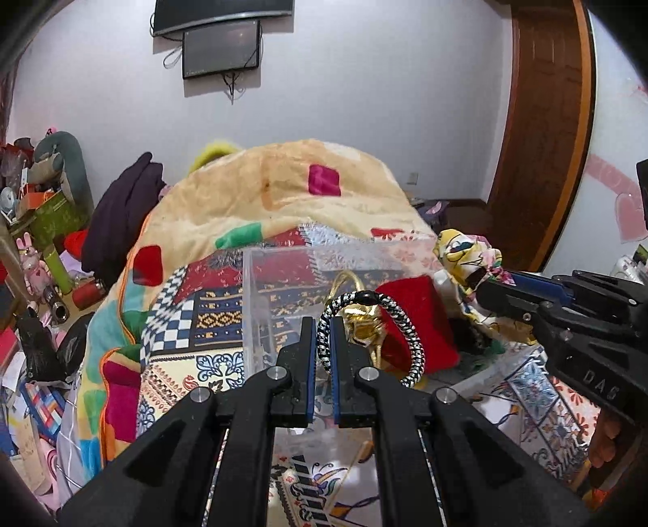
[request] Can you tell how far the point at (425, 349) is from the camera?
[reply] The point at (425, 349) sits about 151 mm away.
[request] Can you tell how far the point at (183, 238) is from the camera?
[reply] The point at (183, 238) sits about 456 mm away.
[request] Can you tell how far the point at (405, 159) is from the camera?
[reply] The point at (405, 159) sits about 1510 mm away.
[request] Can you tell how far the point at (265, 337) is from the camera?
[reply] The point at (265, 337) sits about 214 mm away.
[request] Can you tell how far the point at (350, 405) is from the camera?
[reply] The point at (350, 405) sits about 66 mm away.
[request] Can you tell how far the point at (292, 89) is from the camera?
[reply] The point at (292, 89) sits about 1075 mm away.
